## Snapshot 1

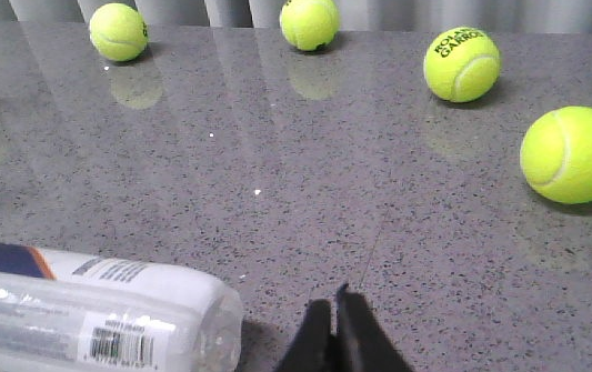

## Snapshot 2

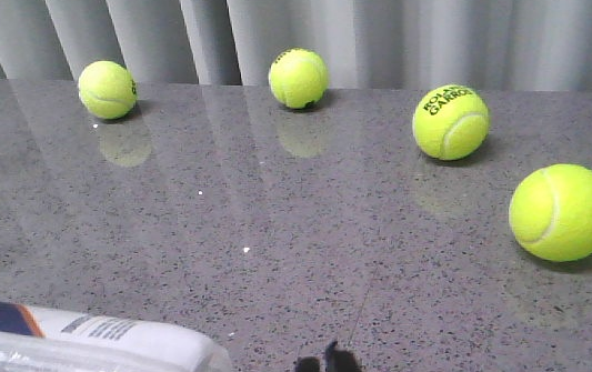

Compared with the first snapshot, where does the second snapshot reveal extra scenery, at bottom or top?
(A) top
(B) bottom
(A) top

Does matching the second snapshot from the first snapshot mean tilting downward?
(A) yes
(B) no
(B) no

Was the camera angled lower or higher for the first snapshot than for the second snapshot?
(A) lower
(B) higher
(A) lower

